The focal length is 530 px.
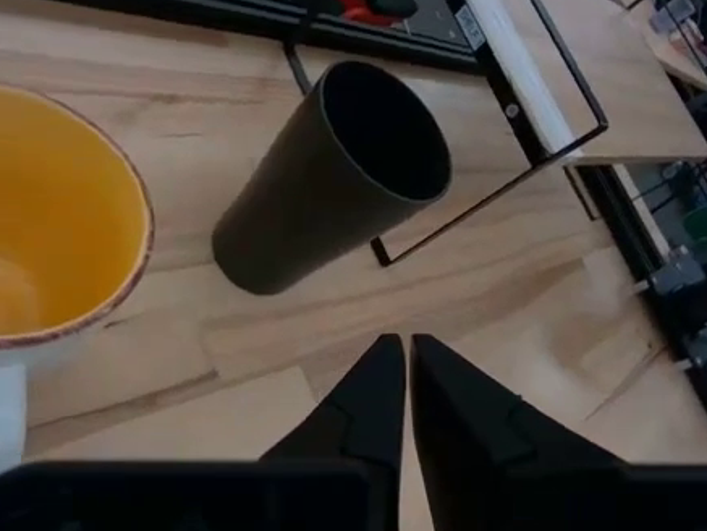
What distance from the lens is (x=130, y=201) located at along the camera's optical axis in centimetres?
17.9

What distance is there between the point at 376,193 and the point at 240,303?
119 mm

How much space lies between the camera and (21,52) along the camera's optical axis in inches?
11.16

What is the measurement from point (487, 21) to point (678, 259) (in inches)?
21.19

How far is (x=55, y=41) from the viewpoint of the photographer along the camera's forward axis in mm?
300

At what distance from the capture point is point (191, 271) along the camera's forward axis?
0.289 metres

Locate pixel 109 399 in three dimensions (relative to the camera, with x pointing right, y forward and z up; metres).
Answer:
(-0.110, 0.236, -0.060)

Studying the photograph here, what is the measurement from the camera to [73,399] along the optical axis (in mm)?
228

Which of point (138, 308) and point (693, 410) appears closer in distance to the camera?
point (138, 308)

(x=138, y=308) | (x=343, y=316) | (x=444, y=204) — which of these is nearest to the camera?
(x=138, y=308)

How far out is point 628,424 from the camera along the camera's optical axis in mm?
503

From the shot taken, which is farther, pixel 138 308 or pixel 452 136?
pixel 452 136

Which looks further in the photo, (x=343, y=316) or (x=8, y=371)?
(x=343, y=316)

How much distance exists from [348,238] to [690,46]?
2268mm

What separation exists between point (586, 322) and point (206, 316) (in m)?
0.411

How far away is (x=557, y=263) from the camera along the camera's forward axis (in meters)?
0.552

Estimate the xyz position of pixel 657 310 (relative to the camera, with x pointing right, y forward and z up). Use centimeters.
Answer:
(38.7, 65.7, -5.7)

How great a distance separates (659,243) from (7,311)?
75.8cm

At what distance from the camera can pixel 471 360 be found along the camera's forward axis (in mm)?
401

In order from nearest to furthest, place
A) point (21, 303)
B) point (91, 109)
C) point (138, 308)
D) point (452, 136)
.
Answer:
point (21, 303) → point (138, 308) → point (91, 109) → point (452, 136)

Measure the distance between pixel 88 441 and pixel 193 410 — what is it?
4.8cm

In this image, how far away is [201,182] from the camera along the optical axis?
0.320 metres

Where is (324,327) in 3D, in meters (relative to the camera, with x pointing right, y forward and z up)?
(-0.018, 0.328, -0.039)
